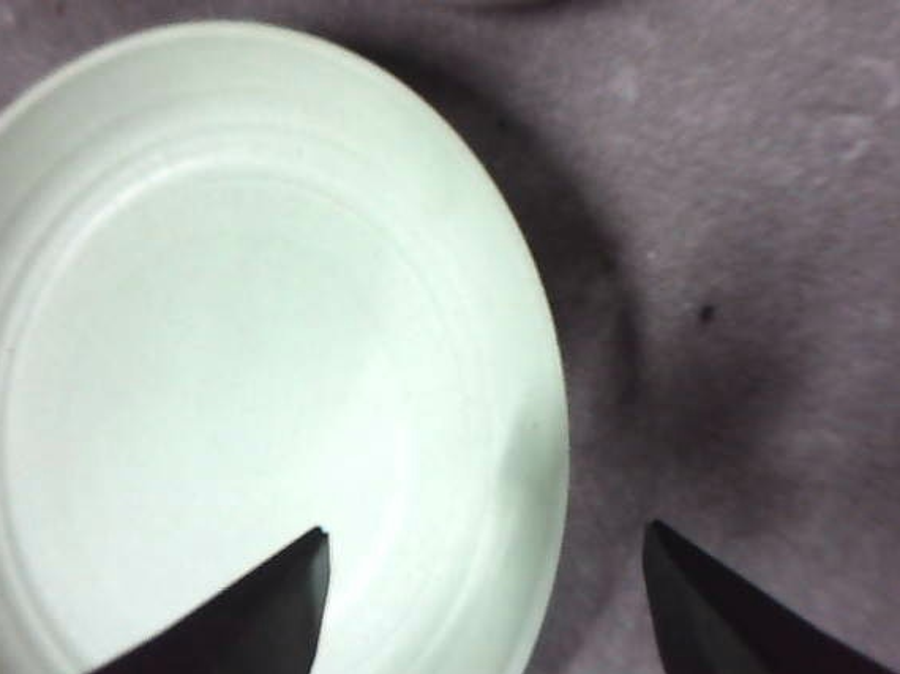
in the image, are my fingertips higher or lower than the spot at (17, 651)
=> higher
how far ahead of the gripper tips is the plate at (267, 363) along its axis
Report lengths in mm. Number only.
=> 69
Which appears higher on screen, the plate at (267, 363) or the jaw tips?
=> the plate at (267, 363)
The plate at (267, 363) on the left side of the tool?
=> yes
